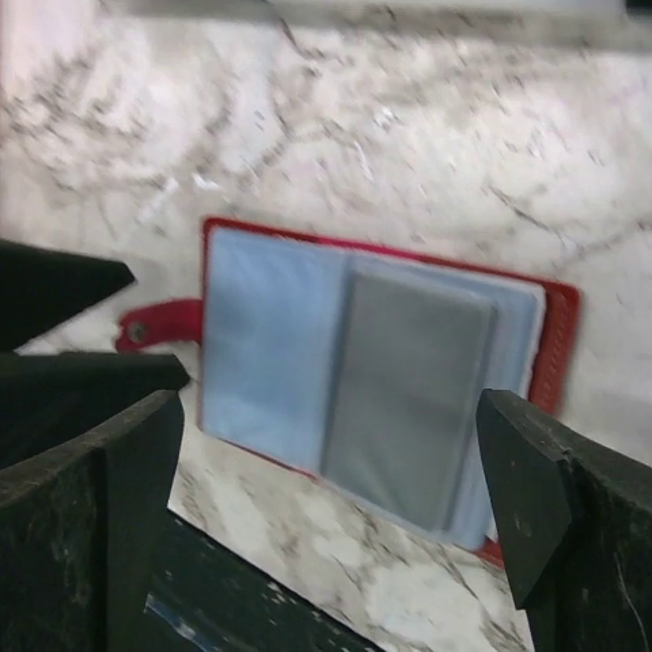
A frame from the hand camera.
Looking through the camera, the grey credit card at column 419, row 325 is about 20.6 centimeters away.
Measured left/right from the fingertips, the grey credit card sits 2.9 centimeters right.
